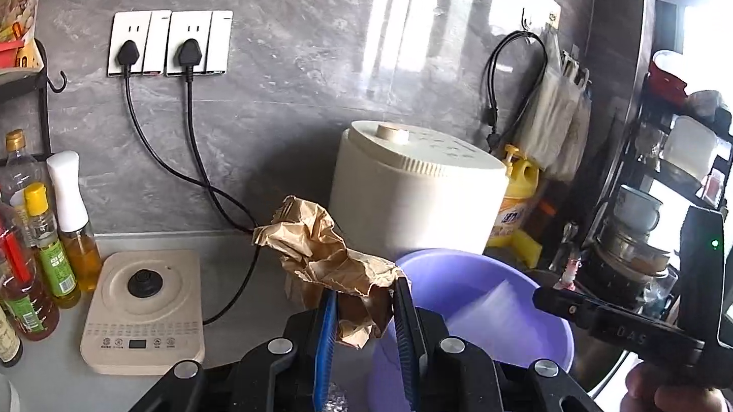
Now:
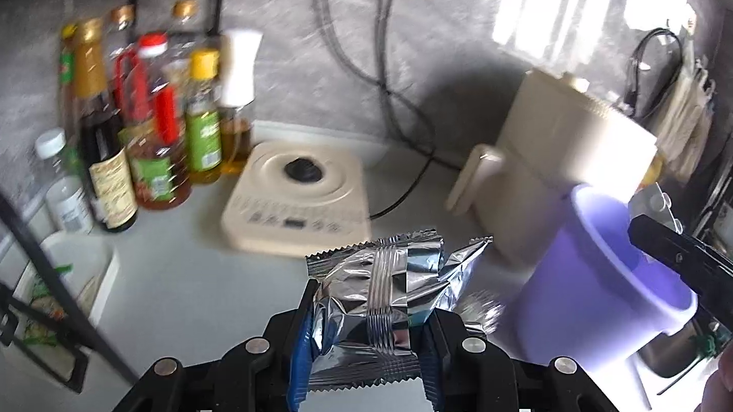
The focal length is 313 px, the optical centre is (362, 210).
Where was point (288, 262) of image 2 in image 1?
[140, 381]
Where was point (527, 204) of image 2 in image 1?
hidden
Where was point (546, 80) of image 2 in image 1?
[359, 143]
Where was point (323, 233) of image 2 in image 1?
[163, 350]
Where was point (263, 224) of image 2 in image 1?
[113, 349]
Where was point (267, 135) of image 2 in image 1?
[113, 247]
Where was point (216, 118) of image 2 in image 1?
[60, 246]
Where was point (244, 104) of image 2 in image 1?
[81, 227]
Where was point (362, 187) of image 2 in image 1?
[199, 290]
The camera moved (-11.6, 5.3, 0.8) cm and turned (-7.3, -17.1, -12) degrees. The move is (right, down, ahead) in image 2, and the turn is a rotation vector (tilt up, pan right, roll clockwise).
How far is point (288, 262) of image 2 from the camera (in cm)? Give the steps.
Match in image 1: (140, 381)
Lens distortion: too large to triangulate
Estimated depth ≈ 33.5 cm
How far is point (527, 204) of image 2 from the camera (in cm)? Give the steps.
Match in image 1: hidden, so can't triangulate
Estimated depth ≈ 36.0 cm
